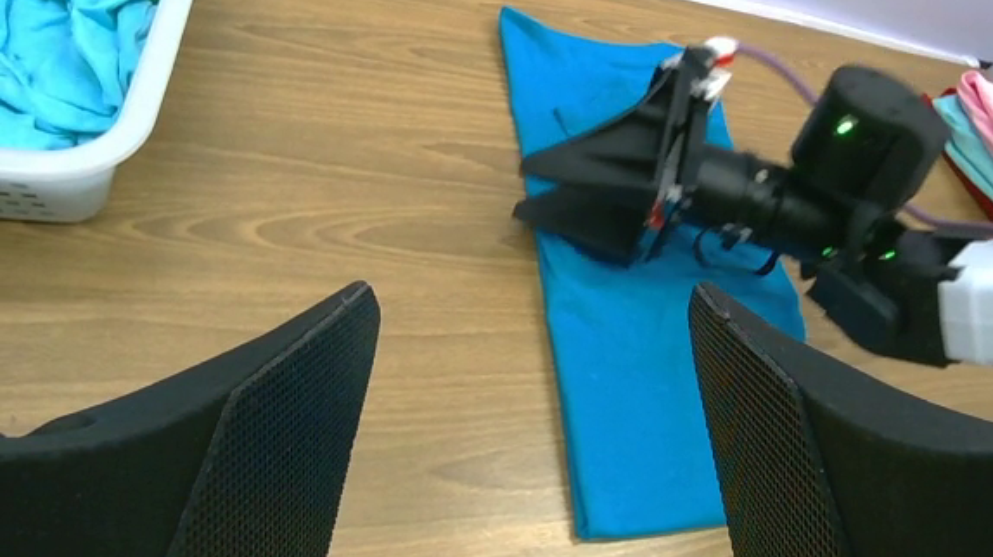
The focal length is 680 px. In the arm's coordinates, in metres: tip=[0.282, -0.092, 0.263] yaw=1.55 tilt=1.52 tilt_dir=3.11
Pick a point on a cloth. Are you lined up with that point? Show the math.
Cloth: at (616, 322)
Where the gripper would land if lowered straight down: (370, 533)
Error right in the picture: about 0.135 m
Error up in the picture: about 0.136 m
Picture right, in the arm's axes = (cos(yaw), sin(yaw)) = (cos(1.55), sin(1.55)) = (0.021, 1.000)
Picture up, in the arm's axes = (-sin(yaw), cos(yaw)) = (-1.000, 0.021)
Move = error right * picture right + error up * picture up = 0.135 * (0.021, 1.000) + 0.136 * (-1.000, 0.021) = (-0.133, 0.138) m
New position = tip + move = (0.282, -0.092) + (-0.133, 0.138) = (0.149, 0.046) m
Length of the move = sqrt((-0.133)^2 + 0.138^2) = 0.192 m
Lined up (within 0.02 m)? 0.192 >= 0.02, so no
